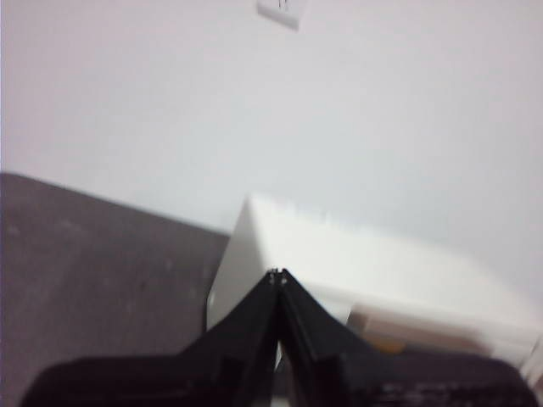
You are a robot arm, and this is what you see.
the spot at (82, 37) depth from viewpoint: 68.9 centimeters
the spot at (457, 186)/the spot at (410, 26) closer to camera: the spot at (410, 26)
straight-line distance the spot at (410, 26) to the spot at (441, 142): 24.2 centimeters
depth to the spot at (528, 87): 80.2 centimeters
